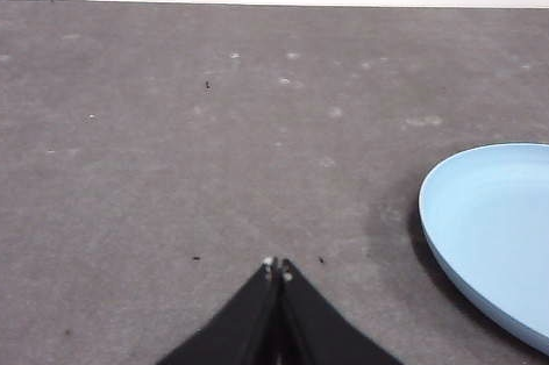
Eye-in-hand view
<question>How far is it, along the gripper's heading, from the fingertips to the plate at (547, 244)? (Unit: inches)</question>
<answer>7.3 in</answer>
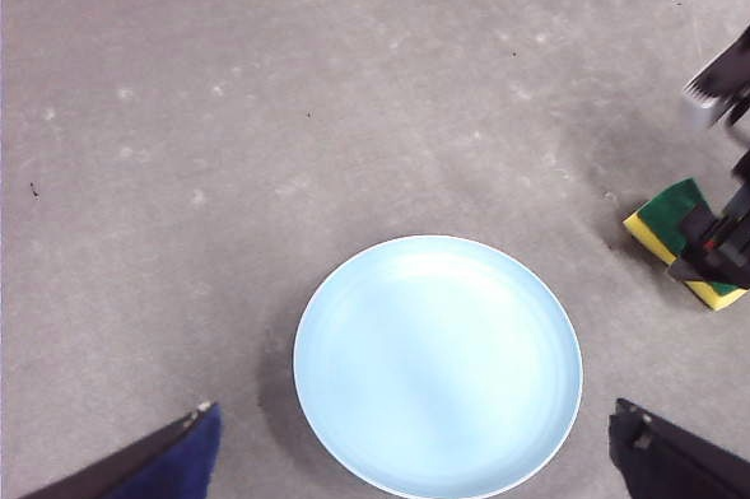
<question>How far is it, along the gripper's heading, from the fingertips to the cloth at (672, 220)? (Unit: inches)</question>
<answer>14.1 in</answer>
